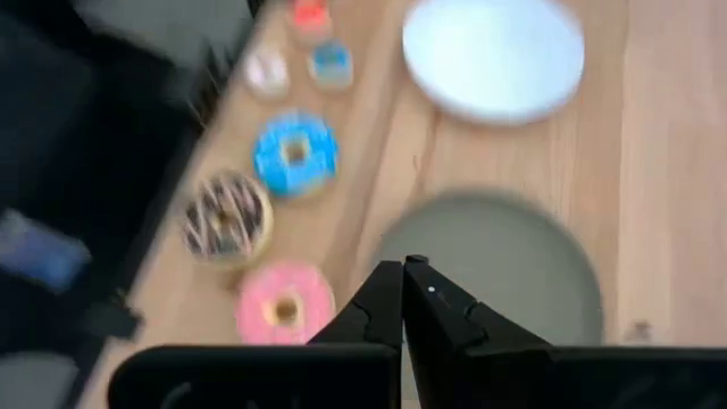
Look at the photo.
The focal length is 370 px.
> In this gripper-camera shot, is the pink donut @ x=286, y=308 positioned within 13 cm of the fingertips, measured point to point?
no
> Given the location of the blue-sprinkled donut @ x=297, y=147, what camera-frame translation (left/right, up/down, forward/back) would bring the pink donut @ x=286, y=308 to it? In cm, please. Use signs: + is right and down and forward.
[0.0, -13.7, 4.4]
